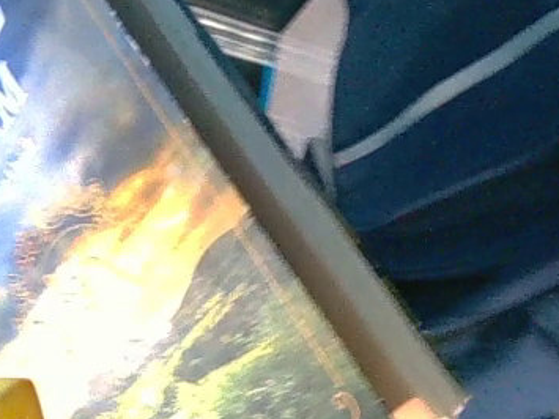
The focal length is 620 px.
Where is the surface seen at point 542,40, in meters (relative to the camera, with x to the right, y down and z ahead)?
(0.107, -0.069, 0.241)

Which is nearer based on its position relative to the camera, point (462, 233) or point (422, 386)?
point (422, 386)

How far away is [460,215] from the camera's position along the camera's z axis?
0.914 ft

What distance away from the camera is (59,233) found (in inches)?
7.05

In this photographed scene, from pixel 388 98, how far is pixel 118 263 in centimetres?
23.2

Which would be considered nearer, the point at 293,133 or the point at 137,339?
the point at 137,339

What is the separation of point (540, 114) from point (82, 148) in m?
0.168

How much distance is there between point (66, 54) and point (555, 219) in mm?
178

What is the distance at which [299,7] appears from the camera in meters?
0.834

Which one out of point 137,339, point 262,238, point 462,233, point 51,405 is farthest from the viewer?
point 462,233

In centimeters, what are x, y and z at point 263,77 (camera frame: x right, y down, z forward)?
(-2.3, -20.0, 93.4)

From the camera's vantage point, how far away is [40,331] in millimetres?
194

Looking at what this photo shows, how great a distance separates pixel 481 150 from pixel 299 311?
0.157m

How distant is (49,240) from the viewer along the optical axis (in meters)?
0.182

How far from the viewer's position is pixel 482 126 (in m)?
0.265

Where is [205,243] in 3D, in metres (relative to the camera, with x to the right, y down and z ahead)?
(-0.017, 0.008, 0.147)

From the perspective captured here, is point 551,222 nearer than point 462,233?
Yes

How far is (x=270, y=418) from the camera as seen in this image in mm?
150

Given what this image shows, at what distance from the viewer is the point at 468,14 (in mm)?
292

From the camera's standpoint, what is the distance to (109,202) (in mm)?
164

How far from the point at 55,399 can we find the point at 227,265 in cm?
8.8

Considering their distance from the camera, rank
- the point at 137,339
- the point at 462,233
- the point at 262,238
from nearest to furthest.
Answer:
the point at 262,238 → the point at 137,339 → the point at 462,233

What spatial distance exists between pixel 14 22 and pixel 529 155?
18.2 cm
